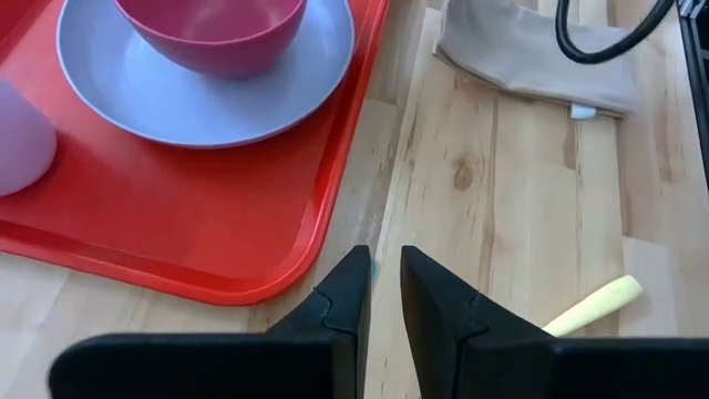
- How far are the fingers' ends from the handle at (618, 293)? Tell me briefly.
- The handle at (618, 293) is 11.0 inches away.
- In this wrist-cam shot, should you move up or down to point straight at the mug at (28, 134)? Tell me briefly.
- Should be up.
- Alignment to the round lavender plate at (183, 109), two components please: lateral and vertical. Tell me briefly.
- It needs 6.5 inches left and 1.0 inches up.
- How much reach is still needed along the approach axis to get level with the pink bowl at (247, 40)? Tell me briefly.
- Looks like 7.5 inches.
- How far is the red tray at (195, 225) from the end effector fingertips? Tell me briefly.
- About 8.8 inches from the red tray at (195, 225).
- would 7 inches of forward travel leave the gripper short of the round lavender plate at (183, 109)
- yes
